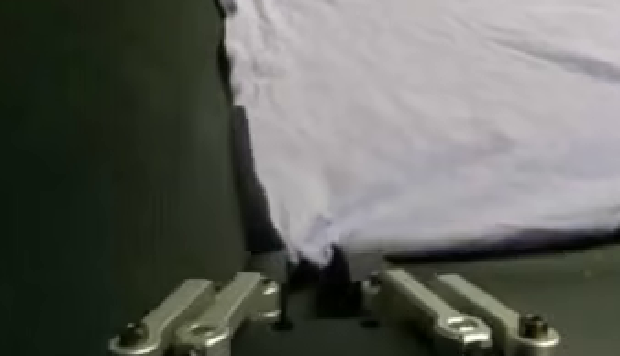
Prompt: If I'm looking through this camera, how far away is the point at <354, 11>?
[A] 0.714 m
[B] 1.306 m
[C] 0.391 m
Response: C

Prompt: Tell me the depth offset from the point at <332, 289> to the point at <309, 17>.
[A] 0.175 m
[B] 0.120 m
Response: B

Prompt: Guess how far the point at <224, 226> is from the lens.
[A] 1.578 m
[B] 0.249 m
[C] 0.461 m
[D] 0.853 m
Response: B

Prompt: How far does the camera sit from the point at <87, 244>?
[A] 0.390 m
[B] 0.233 m
Response: B

Prompt: What is the distance between the camera and the point at <55, 46>?
[A] 0.325 m
[B] 0.212 m
Response: A

Prompt: What's the distance from my viewpoint to the point at <8, 17>?
[A] 0.340 m
[B] 0.077 m
[C] 0.037 m
[D] 0.162 m
Response: A

